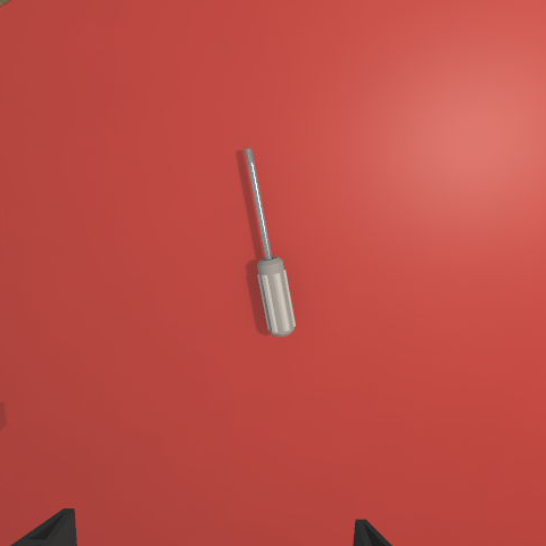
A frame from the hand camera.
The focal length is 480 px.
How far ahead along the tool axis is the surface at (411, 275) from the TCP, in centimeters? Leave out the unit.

25

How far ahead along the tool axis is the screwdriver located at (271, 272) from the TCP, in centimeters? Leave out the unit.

23

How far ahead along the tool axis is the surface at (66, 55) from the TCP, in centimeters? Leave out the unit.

25

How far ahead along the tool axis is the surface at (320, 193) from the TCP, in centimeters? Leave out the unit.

25

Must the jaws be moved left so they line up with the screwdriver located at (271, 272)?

no

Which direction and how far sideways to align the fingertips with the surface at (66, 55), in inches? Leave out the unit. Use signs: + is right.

-5

